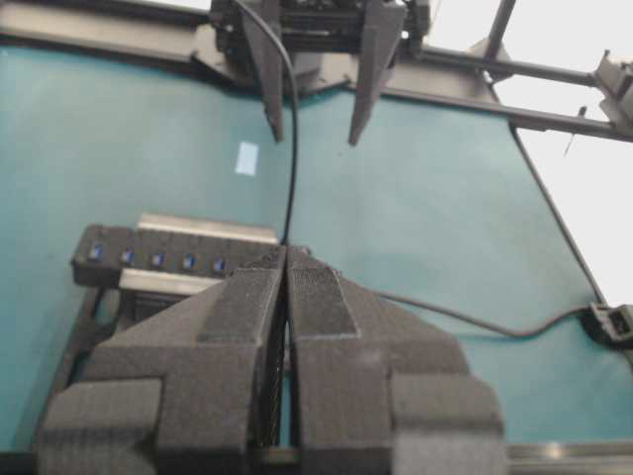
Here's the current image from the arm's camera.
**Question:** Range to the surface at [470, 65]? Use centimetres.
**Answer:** 97.1 cm

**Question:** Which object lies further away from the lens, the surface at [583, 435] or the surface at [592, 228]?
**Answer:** the surface at [592, 228]

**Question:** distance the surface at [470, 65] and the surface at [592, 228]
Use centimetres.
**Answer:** 40.0 cm

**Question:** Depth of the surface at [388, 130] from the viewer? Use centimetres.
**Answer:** 75.7 cm

